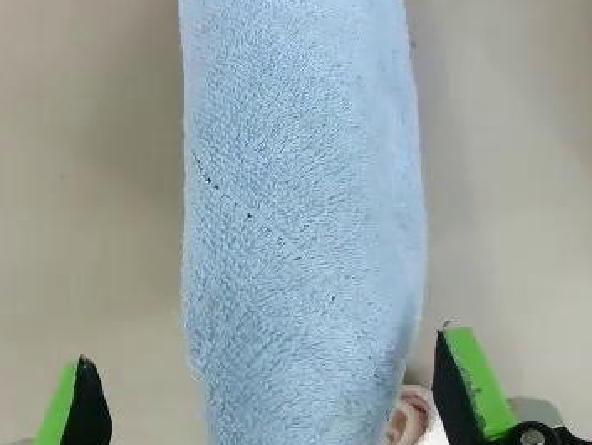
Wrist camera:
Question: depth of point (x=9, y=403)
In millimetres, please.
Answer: 311 mm, roughly.

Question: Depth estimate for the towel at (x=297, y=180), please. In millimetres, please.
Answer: The towel at (x=297, y=180) sits about 138 mm away.

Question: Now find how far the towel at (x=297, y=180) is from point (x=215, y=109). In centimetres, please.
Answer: They're about 3.0 cm apart.

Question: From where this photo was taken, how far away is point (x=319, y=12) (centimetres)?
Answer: Point (x=319, y=12) sits about 16.2 cm away.

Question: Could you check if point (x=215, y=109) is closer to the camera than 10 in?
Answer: yes

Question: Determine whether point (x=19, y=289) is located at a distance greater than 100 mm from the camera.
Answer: yes

